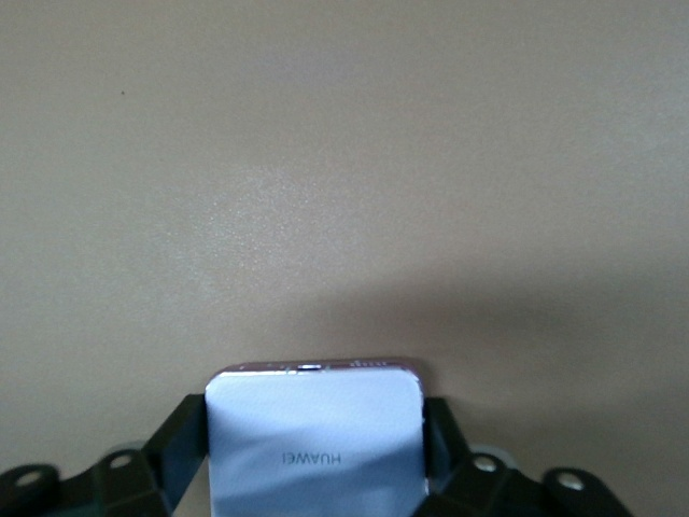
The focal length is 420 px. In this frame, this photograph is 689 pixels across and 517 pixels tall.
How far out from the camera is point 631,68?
5.78 inches

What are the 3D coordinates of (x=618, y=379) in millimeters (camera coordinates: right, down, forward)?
(94, 42, 143)

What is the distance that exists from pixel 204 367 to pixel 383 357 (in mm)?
69

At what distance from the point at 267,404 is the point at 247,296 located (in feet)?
0.135

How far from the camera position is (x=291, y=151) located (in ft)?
0.524

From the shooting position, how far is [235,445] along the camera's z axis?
141 mm

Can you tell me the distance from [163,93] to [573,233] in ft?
0.544

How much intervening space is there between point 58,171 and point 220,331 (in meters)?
0.095

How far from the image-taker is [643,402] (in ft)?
0.467

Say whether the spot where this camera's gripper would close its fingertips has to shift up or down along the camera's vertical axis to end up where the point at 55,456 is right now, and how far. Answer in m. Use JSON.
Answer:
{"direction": "down", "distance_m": 0.019}

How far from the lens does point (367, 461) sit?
0.136 metres

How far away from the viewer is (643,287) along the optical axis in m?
0.144

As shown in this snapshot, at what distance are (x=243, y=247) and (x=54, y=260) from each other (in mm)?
81

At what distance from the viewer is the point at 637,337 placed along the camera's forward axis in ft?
0.470

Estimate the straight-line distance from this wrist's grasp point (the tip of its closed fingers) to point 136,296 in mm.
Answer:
86

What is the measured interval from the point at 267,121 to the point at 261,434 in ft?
0.377

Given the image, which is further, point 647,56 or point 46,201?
point 46,201

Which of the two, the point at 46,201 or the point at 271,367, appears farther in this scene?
the point at 46,201

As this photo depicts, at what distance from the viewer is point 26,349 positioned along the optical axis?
16.9 cm

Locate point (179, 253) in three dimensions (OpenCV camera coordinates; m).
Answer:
(-0.066, -0.003, 0.163)

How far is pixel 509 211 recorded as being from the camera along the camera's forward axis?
150 millimetres

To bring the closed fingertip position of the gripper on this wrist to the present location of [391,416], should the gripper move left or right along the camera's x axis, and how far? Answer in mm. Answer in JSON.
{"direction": "right", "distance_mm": 25}

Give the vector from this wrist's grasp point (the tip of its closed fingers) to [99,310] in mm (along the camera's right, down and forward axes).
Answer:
(-88, -39, 2)

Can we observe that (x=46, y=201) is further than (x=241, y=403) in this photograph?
Yes

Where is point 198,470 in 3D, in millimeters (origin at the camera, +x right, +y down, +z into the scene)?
(-57, 80, 157)
